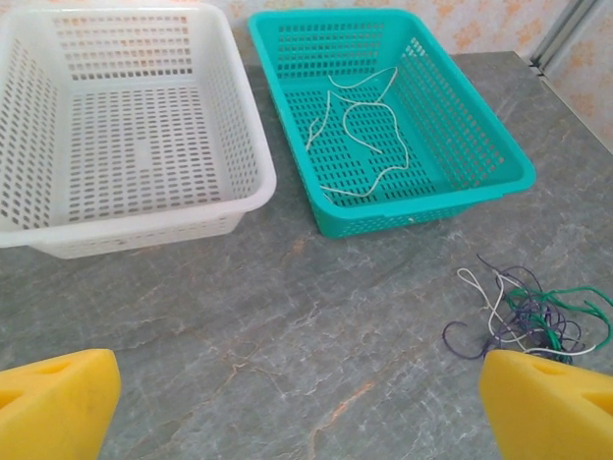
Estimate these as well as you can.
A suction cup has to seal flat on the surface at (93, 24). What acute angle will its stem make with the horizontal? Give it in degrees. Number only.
13
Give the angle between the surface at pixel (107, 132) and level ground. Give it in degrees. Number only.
1
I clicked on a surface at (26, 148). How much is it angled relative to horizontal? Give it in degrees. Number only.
78
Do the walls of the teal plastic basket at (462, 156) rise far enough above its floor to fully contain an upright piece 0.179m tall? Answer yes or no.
no
